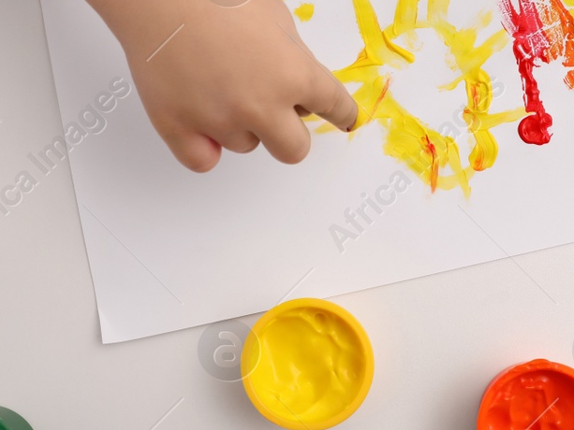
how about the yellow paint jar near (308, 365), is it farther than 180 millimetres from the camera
Yep
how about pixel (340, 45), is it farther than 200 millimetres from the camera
Yep
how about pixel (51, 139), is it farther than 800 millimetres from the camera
Nope
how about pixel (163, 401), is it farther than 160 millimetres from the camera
Yep
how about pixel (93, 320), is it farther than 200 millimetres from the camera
Yep
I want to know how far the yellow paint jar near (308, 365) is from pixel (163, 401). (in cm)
approx 5.5 centimetres
